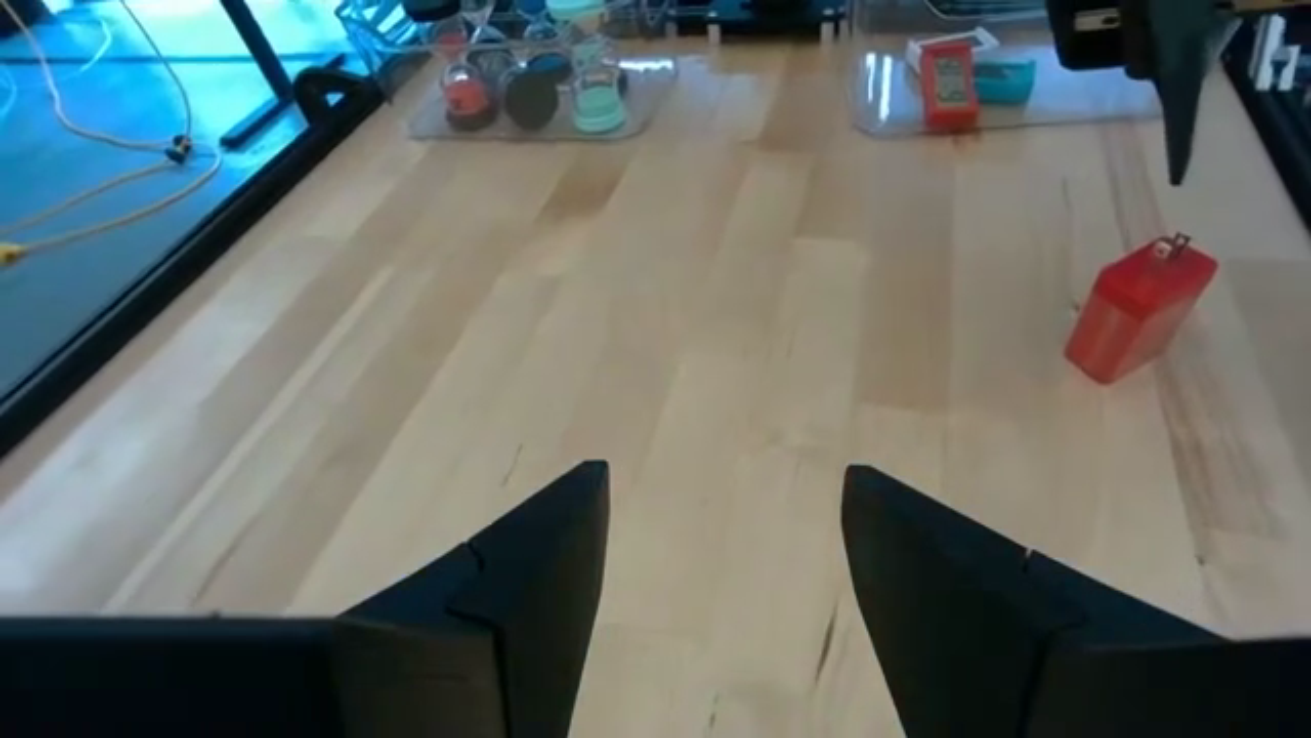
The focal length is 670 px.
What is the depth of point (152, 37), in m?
3.34
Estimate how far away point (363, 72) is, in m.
0.63
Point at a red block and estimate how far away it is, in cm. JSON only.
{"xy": [1150, 285], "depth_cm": 29.0}
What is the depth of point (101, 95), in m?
3.08
